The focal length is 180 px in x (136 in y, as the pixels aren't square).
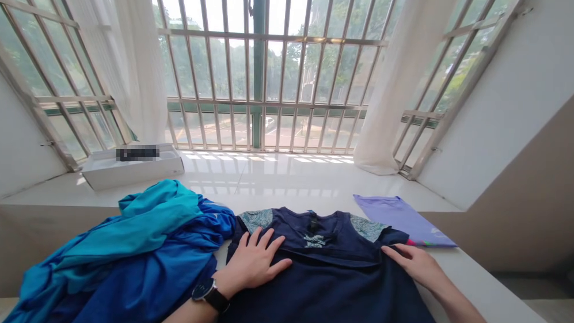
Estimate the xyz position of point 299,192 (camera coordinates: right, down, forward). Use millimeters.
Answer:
(104, 345, 1529)

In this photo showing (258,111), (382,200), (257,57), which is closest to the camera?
(382,200)

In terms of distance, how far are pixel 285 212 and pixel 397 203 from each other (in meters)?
0.39

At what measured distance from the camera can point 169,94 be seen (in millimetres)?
966

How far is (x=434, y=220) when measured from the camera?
1505 mm

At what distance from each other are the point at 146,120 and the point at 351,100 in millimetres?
1257

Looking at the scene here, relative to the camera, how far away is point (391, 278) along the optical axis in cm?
36.9

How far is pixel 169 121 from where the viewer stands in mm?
1116

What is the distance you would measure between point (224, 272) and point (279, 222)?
21.5 centimetres

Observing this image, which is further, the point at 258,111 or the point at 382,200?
the point at 258,111

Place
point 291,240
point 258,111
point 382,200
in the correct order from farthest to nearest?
point 258,111
point 382,200
point 291,240

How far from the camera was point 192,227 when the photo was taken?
396 millimetres

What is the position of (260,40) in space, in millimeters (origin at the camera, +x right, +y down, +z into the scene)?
(-137, -821, 896)

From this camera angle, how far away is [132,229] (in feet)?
1.08

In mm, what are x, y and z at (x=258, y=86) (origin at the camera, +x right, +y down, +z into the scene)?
(-173, -598, 1068)

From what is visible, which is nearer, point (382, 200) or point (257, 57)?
point (382, 200)

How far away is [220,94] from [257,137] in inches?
16.45

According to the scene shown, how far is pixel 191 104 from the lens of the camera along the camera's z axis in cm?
105.6

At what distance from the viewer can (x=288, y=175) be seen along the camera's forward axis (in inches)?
56.05

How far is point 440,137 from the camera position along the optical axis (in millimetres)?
843

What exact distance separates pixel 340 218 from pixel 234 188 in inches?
46.32

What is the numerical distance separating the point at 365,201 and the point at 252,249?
42.4cm

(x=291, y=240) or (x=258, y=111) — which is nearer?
(x=291, y=240)
